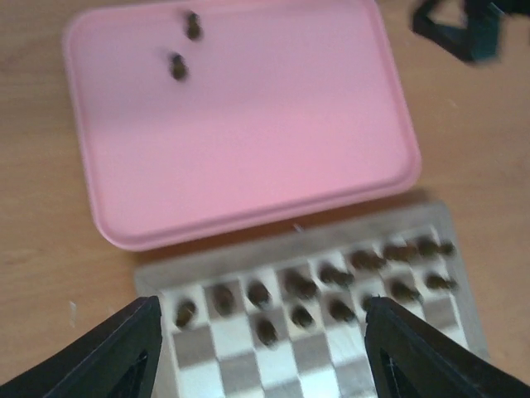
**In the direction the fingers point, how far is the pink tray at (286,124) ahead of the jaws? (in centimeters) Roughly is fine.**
24 centimeters

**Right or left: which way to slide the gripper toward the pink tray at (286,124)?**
right

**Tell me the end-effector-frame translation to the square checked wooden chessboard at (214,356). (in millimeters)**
left 39 millimeters; down 149 millimeters; forward 108 millimeters

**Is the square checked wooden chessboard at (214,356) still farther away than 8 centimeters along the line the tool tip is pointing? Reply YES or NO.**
YES

